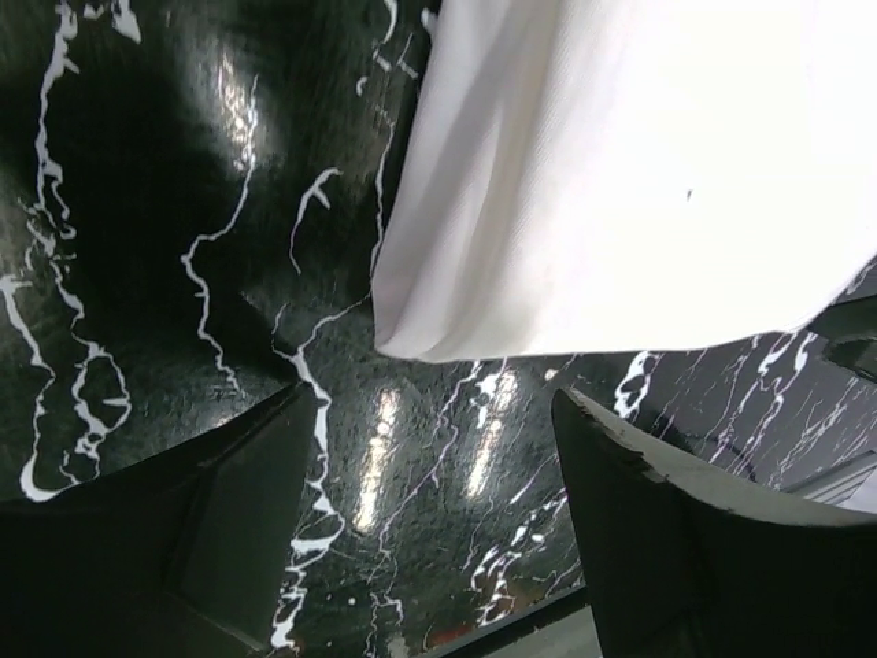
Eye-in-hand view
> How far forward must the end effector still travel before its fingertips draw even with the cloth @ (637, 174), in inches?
approximately 1.2 in
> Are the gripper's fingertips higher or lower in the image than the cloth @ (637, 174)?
lower
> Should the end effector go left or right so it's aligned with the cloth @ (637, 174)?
right
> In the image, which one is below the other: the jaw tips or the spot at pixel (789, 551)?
the spot at pixel (789, 551)
